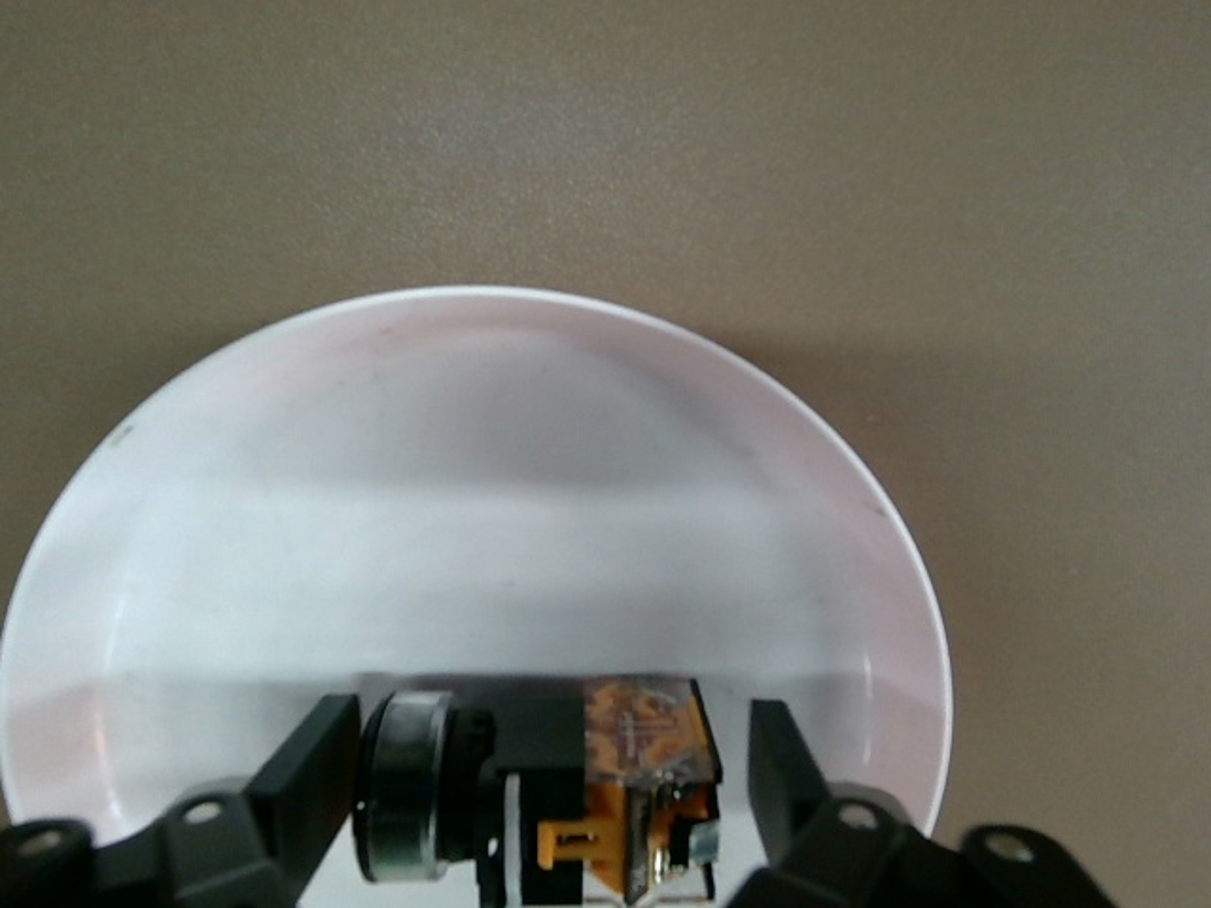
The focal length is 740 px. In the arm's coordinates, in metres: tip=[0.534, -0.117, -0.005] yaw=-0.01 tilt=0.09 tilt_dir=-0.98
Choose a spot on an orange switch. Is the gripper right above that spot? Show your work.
Orange switch: at (615, 793)
Where the gripper would land: (561, 723)
Error right in the image ≈ 0.009 m
Error up in the image ≈ 0.006 m (measured parallel to the ground, though from here the point appears below the landing spot)
Image right, in the arm's axes = (cos(yaw), sin(yaw)) = (cos(-0.01), sin(-0.01)) = (1.000, -0.010)
Image up, in the arm's axes = (-sin(yaw), cos(yaw)) = (0.010, 1.000)
Move = error right · image right + error up · image up = 0.009 · (1.000, -0.010) + 0.006 · (0.010, 1.000) = (0.009, 0.006) m
Goal = tip + move = (0.534, -0.117) + (0.009, 0.006) = (0.543, -0.111) m
Length of the move = √(0.009² + 0.006²) = 0.011 m
Lined up (within 0.02 m)? 0.011 < 0.02, so yes
